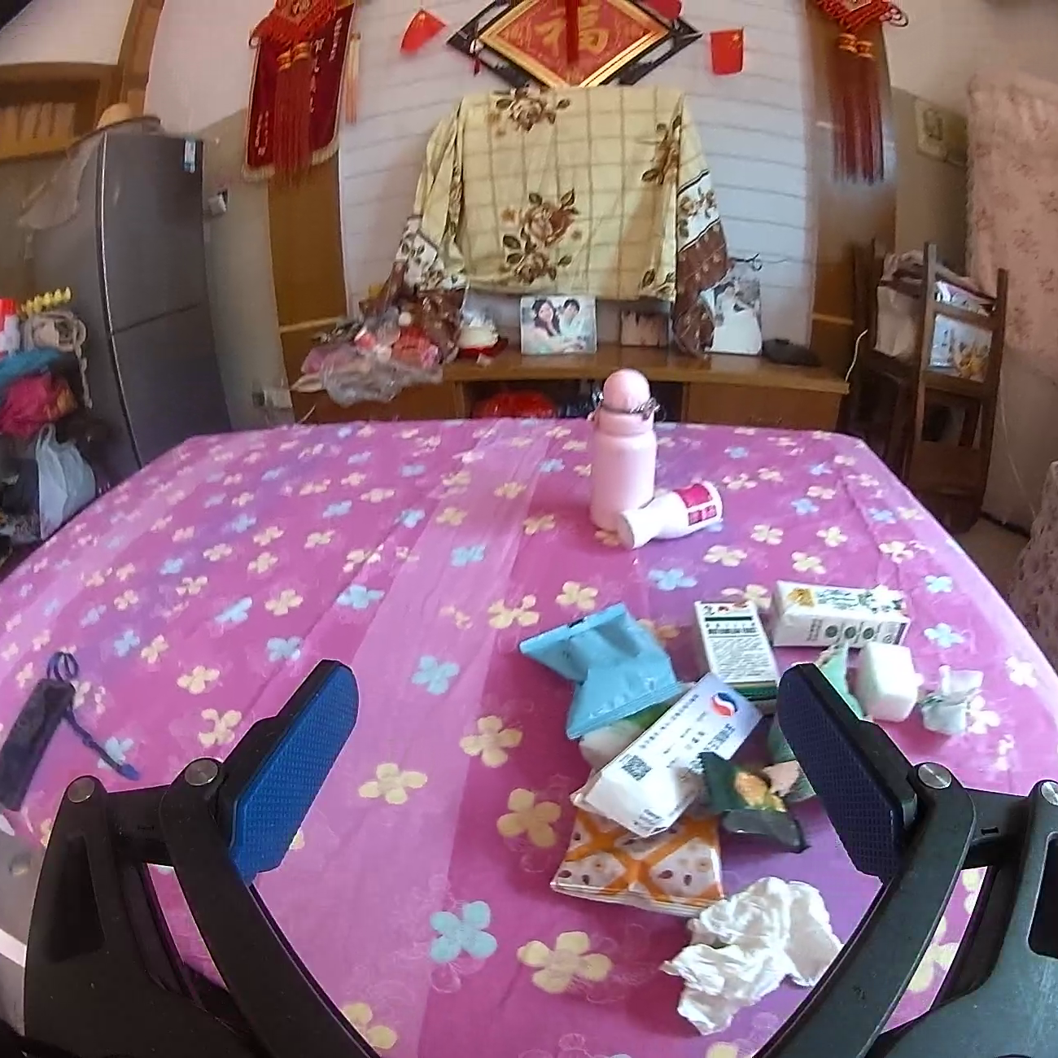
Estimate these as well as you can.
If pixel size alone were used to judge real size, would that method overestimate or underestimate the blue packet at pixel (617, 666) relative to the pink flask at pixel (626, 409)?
overestimate

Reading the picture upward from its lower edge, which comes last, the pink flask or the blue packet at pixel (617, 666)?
the pink flask

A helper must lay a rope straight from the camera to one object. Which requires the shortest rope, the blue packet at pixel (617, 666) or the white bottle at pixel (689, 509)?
the blue packet

